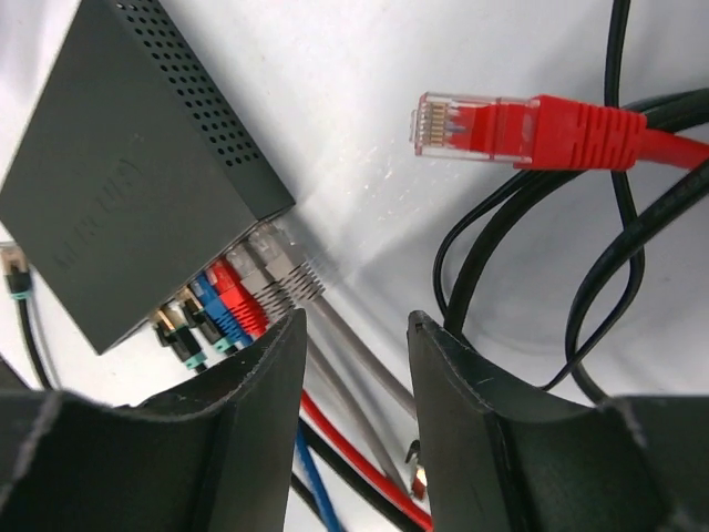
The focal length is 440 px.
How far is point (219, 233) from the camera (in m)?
0.163
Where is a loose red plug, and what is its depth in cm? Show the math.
Pixel: (521, 126)
Opposite edges: (412, 129), (644, 134)
Apparent span = √((644 - 412)² + (134 - 129)²) = 232 px
Actual span ≈ 4.5 cm
Distance = focal length · actual span / apparent span = 440 · 4.5 / 232 = 8.5 cm
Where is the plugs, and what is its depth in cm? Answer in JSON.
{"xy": [294, 274], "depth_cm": 16.6}
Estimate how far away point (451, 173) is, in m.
0.138
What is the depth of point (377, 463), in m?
0.196
